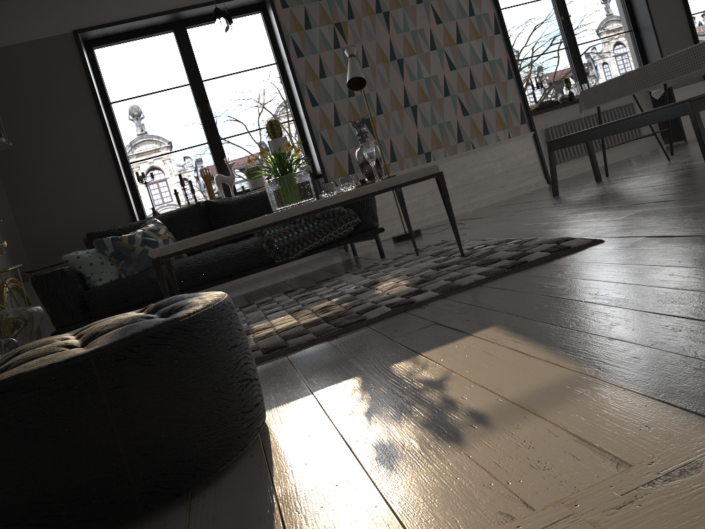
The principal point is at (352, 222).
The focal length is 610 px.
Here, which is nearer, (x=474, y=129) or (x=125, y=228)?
(x=125, y=228)

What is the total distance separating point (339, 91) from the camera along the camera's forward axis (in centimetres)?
599

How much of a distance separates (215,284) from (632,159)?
4816mm

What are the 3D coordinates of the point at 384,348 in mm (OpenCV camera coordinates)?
(97, 381, 1854)

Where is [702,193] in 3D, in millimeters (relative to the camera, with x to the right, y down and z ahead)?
(1678, -139, 2920)

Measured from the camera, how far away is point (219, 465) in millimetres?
1212

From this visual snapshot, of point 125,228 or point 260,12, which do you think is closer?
point 125,228

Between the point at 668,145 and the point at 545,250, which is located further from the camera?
the point at 668,145

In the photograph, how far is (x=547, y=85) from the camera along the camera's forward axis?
135 feet

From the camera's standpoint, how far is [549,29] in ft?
136

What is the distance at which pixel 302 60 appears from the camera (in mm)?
5917

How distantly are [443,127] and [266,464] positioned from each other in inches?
210

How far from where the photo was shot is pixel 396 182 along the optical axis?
118 inches

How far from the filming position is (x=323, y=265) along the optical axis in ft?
16.7

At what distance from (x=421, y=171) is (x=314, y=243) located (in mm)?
1269

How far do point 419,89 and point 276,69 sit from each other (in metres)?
32.3

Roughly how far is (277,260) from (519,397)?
299 centimetres

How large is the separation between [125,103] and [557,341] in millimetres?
36816

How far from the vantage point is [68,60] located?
5.43 m

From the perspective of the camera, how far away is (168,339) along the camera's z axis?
118 cm

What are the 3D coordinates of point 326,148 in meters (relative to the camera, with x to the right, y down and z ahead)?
(-0.25, -0.73, 5.94)

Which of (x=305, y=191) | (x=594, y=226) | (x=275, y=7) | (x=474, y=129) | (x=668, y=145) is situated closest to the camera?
(x=594, y=226)

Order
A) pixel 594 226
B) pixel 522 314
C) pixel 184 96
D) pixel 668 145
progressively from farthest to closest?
pixel 184 96 > pixel 668 145 > pixel 594 226 > pixel 522 314
